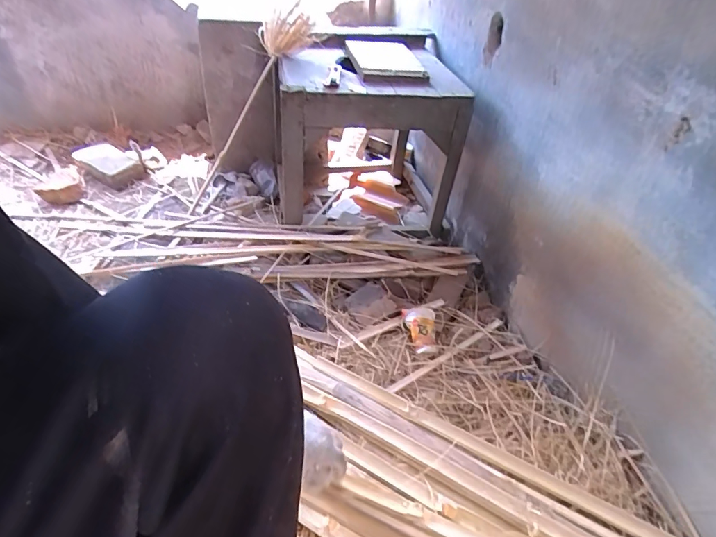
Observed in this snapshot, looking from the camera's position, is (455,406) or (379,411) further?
(455,406)

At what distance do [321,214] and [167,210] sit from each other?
18.78 inches

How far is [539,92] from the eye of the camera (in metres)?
0.802

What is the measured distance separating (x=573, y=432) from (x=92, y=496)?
756 mm

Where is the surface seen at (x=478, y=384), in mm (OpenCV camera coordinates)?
(235, 226, 840)

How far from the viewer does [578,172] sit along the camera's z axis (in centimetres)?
72.6

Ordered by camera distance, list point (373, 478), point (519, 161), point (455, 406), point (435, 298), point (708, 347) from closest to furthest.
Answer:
1. point (708, 347)
2. point (373, 478)
3. point (455, 406)
4. point (519, 161)
5. point (435, 298)

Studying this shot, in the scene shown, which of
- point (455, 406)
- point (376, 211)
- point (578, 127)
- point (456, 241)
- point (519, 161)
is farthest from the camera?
point (376, 211)

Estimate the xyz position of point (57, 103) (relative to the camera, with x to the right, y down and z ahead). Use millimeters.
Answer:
(-1240, -684, 1773)

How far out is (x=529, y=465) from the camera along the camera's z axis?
26.56 inches

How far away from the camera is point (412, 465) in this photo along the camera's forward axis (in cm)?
65.6

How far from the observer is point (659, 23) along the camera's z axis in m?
0.546

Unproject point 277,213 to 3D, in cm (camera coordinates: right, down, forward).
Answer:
(-25.4, -17.5, 135.9)

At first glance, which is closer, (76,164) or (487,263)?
(487,263)

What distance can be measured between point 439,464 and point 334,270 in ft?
1.834

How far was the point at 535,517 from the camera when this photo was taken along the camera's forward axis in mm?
573

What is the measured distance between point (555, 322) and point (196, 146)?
1611 mm

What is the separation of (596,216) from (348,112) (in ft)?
1.888

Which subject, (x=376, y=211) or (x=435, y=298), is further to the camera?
(x=376, y=211)

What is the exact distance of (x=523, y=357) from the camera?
891 millimetres

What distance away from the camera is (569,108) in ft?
2.405

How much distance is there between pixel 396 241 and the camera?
1.183 meters

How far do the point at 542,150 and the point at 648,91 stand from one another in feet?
0.771
